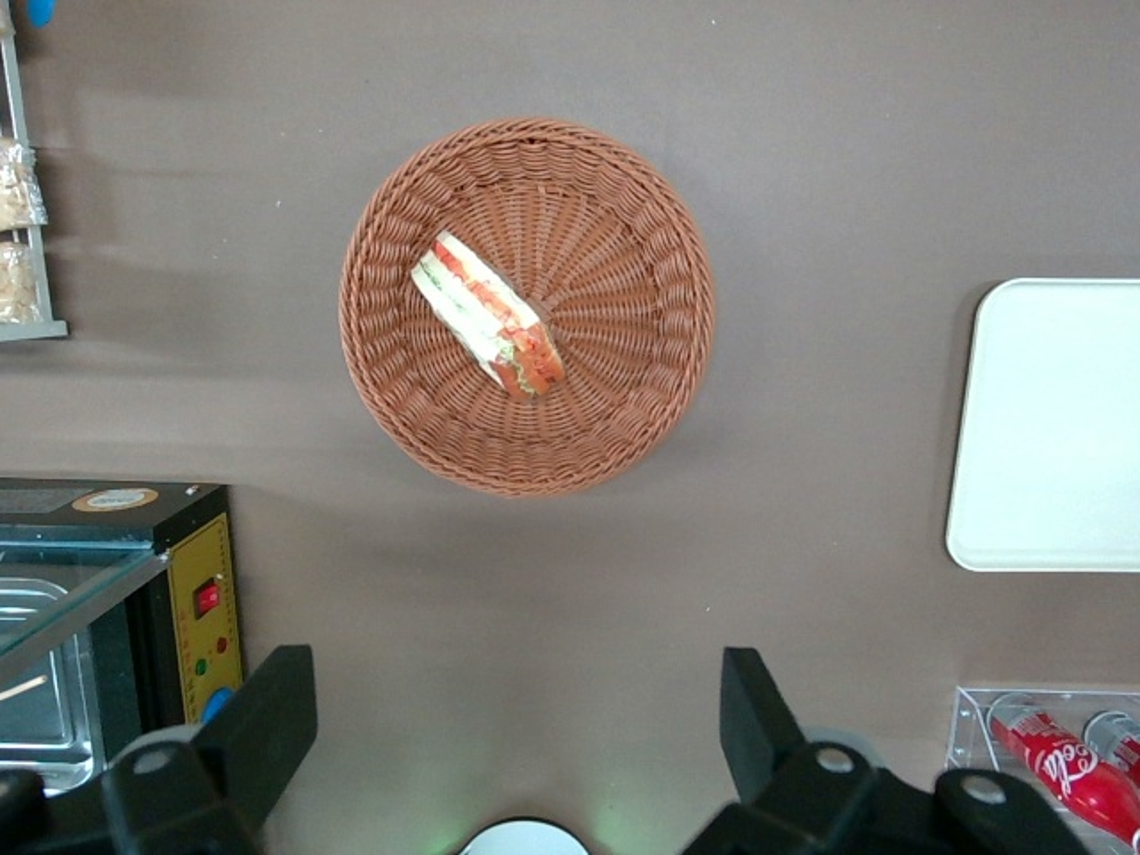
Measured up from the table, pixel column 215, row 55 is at 0 mm.
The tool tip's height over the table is 455 mm.
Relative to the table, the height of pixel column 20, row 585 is 113 mm.
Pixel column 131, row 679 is 128 mm above the table.
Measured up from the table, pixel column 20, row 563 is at 108 mm.
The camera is 603 mm above the table.
